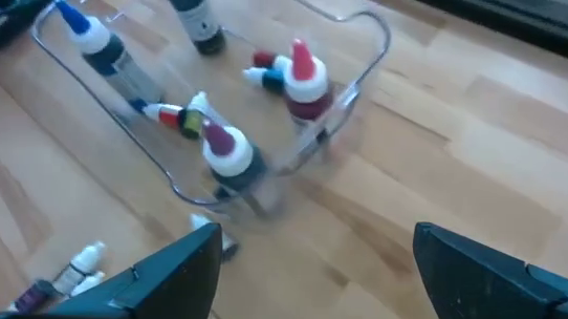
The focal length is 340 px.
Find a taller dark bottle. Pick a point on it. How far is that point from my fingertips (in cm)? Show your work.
Where the fingertips would meet: at (328, 242), depth ~ 10.9 cm
Taller dark bottle: at (203, 28), depth ~ 32.6 cm
Forward = object depth - fingertip depth = 32.6 - 10.9 = 21.7 cm
Right of the fingertips ~ -9.8 cm
Down from the fingertips ~ -16.7 cm
Total distance = sqrt(forward**2 + right**2 + down**2) = sqrt(21.7**2 + (-9.8)**2 + (-16.7)**2) = 29.1 cm
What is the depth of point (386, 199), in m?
0.28
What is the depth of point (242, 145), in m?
0.20
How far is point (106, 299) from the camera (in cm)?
6.0
